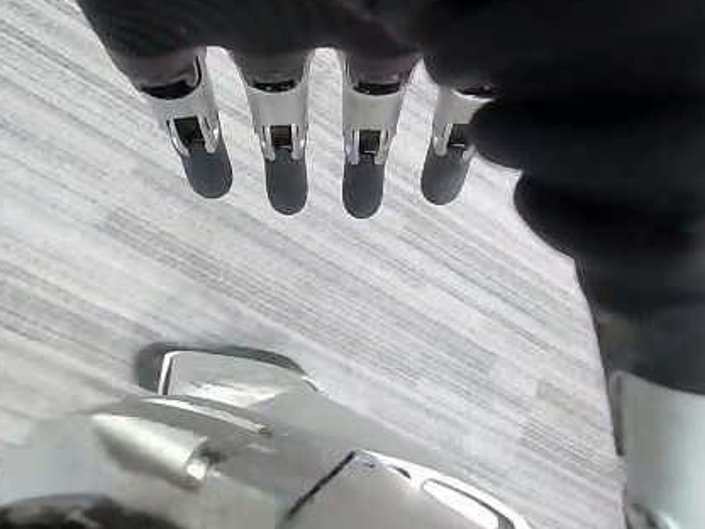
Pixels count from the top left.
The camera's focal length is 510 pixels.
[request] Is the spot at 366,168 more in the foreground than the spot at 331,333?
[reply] yep
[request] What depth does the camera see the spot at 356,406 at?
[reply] approximately 60.8 cm
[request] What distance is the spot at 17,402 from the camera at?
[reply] approximately 49.5 cm
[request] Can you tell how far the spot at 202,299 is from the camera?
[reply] approximately 56.3 cm
